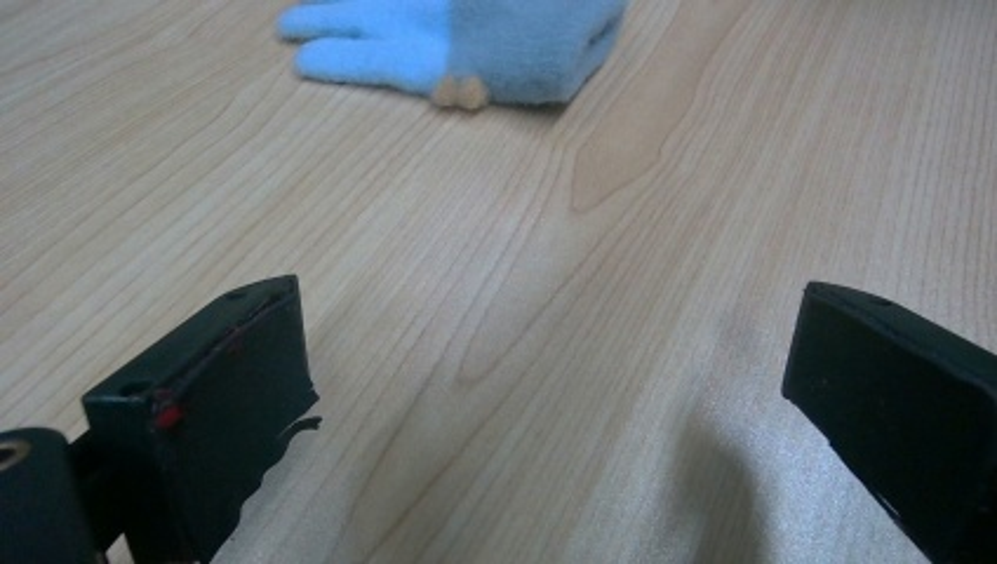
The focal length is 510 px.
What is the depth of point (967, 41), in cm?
18.2
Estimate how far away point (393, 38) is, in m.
0.180
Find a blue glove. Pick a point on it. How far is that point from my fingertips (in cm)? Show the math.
Where the fingertips would meet: pixel (542, 316), depth: about 11.4 cm
Blue glove: pixel (462, 52), depth: about 16.9 cm
Forward = object depth - fingertip depth = 16.9 - 11.4 = 5.5 cm
Right of the fingertips: about -2.2 cm
Down from the fingertips: about -8.4 cm
Distance = sqrt(forward^2 + right^2 + down^2) = sqrt(5.5^2 + (-2.2)^2 + (-8.4)^2) = 10.3 cm
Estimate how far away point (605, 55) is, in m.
0.182
